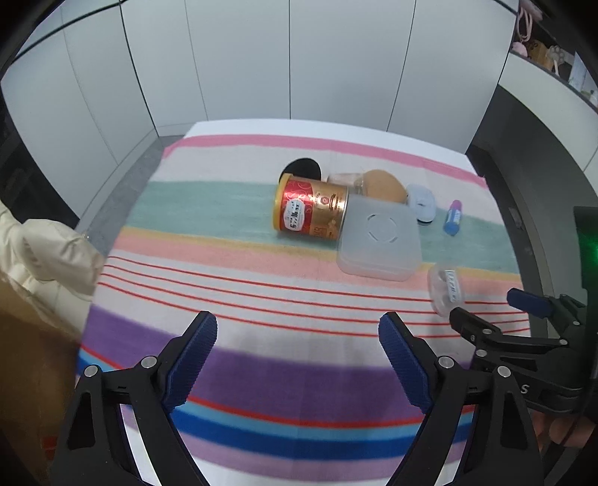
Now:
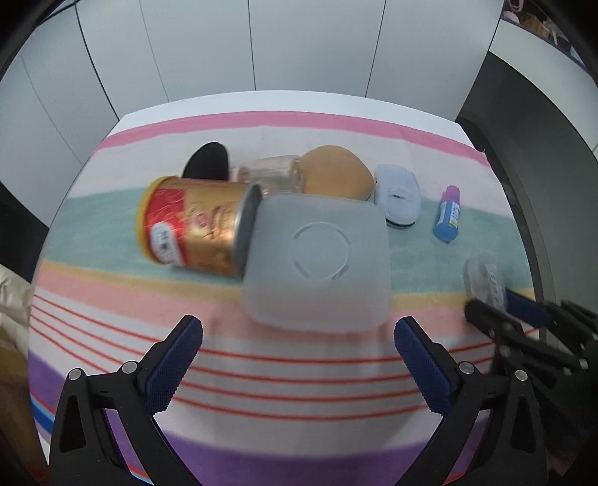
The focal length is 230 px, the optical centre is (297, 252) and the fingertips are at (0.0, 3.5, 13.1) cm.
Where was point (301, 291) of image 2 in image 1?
[373, 247]
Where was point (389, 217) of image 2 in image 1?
[416, 216]
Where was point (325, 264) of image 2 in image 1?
[385, 234]
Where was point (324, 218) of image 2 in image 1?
[383, 211]
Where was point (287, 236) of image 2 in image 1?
[364, 218]
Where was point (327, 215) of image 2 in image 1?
[384, 209]
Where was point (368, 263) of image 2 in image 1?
[408, 236]
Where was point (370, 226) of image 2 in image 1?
[408, 218]
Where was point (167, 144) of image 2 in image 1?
[252, 153]
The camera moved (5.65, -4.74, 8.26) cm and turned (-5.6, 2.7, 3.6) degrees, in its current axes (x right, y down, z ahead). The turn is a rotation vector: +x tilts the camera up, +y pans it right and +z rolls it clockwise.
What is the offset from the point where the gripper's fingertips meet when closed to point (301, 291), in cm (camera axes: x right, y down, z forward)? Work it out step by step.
In image 1: (373, 247)
Lens distortion: small
With the camera's turn undone = (373, 247) rotated by (5.6, -2.7, -3.6) degrees = (361, 220)
Shift in y = 220 - 291 = -71 px
Pixels from centre = 220 - 252 = -32 px
Depth = (focal length * move down - pixels from centre * move ahead) / shift = (230 * (-4.74) - (-32) * 8.26) / (-71) = (-1090.2 - (-264.32)) / (-71) = -825.88 / (-71) = 11.6 cm
Right of the camera = (x - centre x) * depth / focal length = (301 - 297) * 11.6 / 230 = 0.2 cm
Down from the camera = (y - centre y) * depth / focal length = (291 - 252) * 11.6 / 230 = 2.0 cm
From the fingertips = (right, down, depth) - fingertips = (0.2, 2.0, 11.6) - (0.0, 3.5, 13.1) = (0.2, -1.5, -1.5) cm
If I closed now, would that point be between the fingertips? maybe
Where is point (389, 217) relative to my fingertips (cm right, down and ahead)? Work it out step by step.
In image 1: (416, 216)
Lens distortion: too large to triangulate
Depth by eye: about 15.9 cm
Right of the camera: about 6.8 cm
Down from the camera: about -2.6 cm
From the fingertips = (right, down, depth) - fingertips = (6.8, -2.6, 15.9) - (0.0, 3.5, 13.1) = (6.8, -6.1, 2.8) cm
If I closed now, would that point be between the fingertips? no
